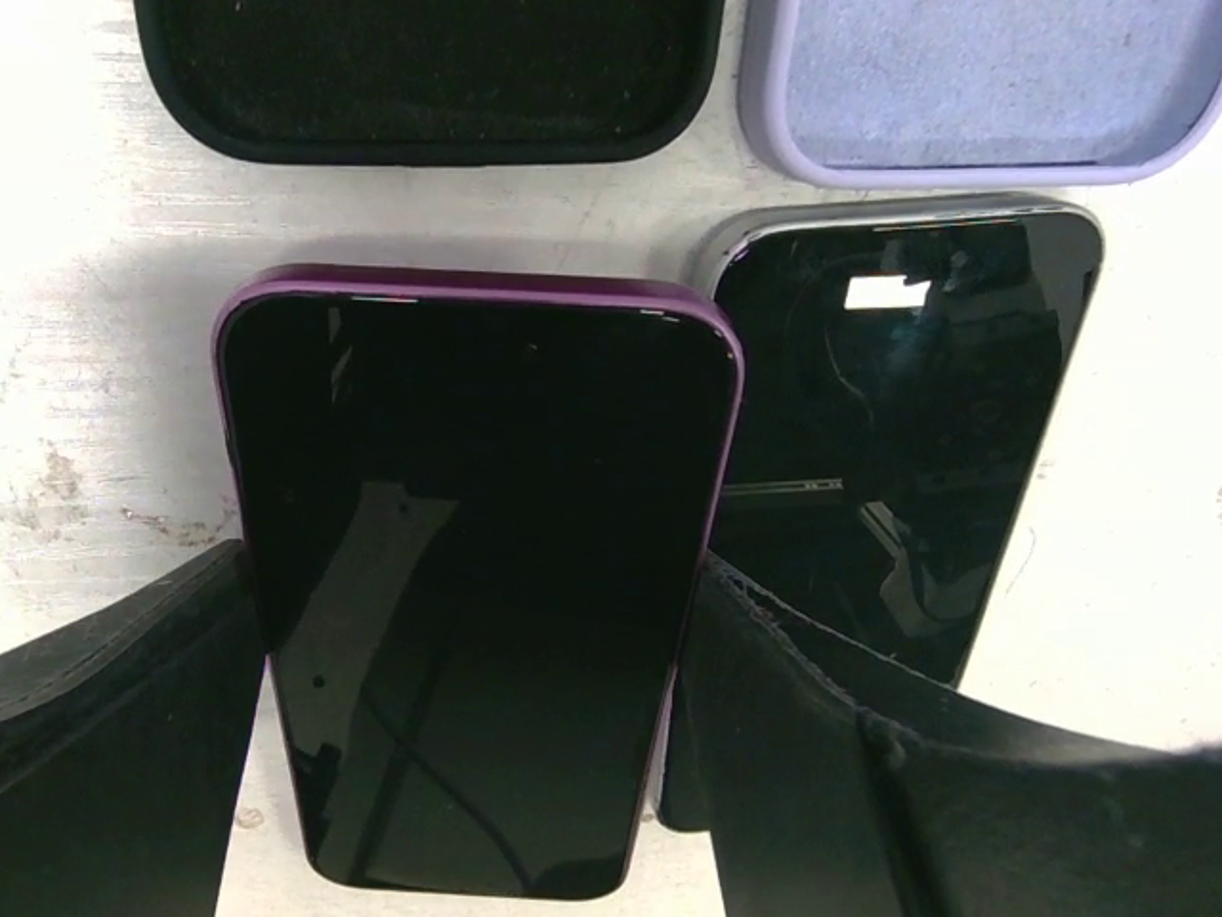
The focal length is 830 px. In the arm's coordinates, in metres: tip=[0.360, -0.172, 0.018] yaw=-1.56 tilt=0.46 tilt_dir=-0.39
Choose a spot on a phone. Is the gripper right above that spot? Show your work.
Phone: pixel (482, 415)
Spot straight below the gripper: (469, 562)
Gap right in the image ≈ 0.000 m
Gap up in the image ≈ 0.036 m
Image right, in the arm's axes = (cos(yaw), sin(yaw)) = (cos(-1.56), sin(-1.56)) = (0.011, -1.000)
Image up, in the arm's axes = (-sin(yaw), cos(yaw)) = (1.000, 0.011)
Move = gap right × image right + gap up × image up = 0.000 × (0.011, -1.000) + 0.036 × (1.000, 0.011) = (0.036, 0.000) m
Target = tip + move = (0.360, -0.172) + (0.036, 0.000) = (0.396, -0.172) m
Length of the move = √(0.036² + 0.000²) = 0.036 m
Lined up (within 0.02 m)? 0.036 ≥ 0.02, so no
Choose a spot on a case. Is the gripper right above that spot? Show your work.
Case: pixel (904, 94)
Spot straight below the gripper: (469, 562)
Gap right in the image ≈ 0.070 m
Gap up in the image ≈ 0.077 m
Image right, in the arm's axes = (cos(yaw), sin(yaw)) = (cos(-1.56), sin(-1.56)) = (0.011, -1.000)
Image up, in the arm's axes = (-sin(yaw), cos(yaw)) = (1.000, 0.011)
Move = gap right × image right + gap up × image up = 0.070 × (0.011, -1.000) + 0.077 × (1.000, 0.011) = (0.078, -0.069) m
Target = tip + move = (0.360, -0.172) + (0.078, -0.069) = (0.438, -0.241) m
Length of the move = √(0.078² + (-0.069)²) = 0.104 m
Lined up (within 0.02 m)? 0.104 ≥ 0.02, so no
